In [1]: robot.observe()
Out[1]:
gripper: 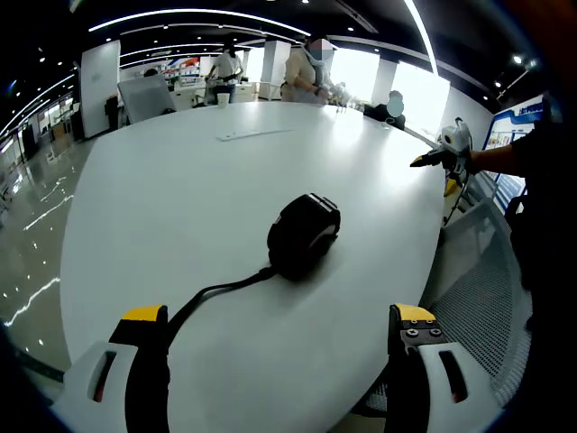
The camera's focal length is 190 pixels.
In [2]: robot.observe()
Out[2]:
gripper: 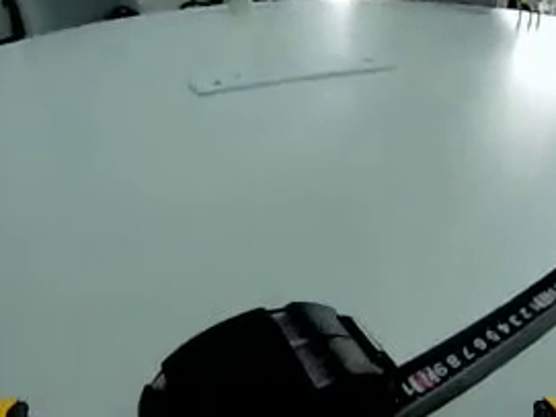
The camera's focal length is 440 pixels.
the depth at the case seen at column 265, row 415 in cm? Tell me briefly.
The case seen at column 265, row 415 sits about 10.4 centimetres away.
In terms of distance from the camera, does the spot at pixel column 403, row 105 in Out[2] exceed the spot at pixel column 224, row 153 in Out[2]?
yes
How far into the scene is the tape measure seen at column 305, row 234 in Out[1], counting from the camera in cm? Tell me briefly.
Its depth is about 17.9 centimetres.
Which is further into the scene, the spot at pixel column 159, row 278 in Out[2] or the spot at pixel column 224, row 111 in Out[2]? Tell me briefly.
The spot at pixel column 224, row 111 in Out[2] is the more distant one.
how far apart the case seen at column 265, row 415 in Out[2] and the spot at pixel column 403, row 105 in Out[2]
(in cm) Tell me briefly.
About 45.6 centimetres, straight-line.
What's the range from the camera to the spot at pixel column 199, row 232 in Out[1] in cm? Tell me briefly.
25.1 centimetres from the camera.
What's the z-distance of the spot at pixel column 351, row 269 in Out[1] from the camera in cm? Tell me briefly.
Close to 24.6 centimetres.
